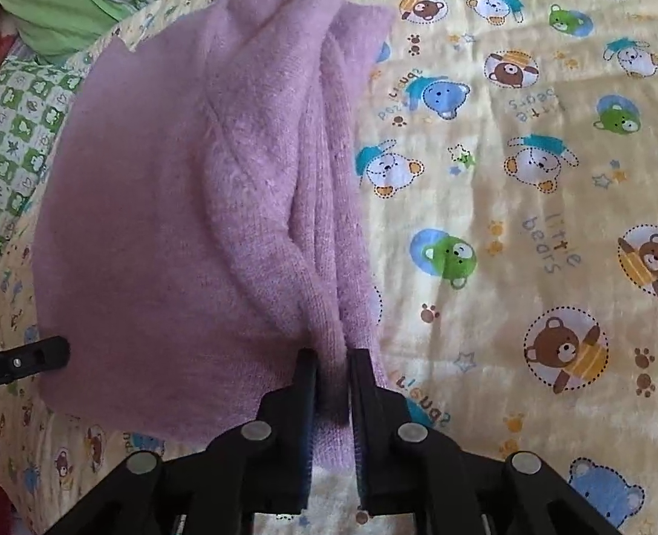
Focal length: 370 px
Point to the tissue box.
tissue box not visible
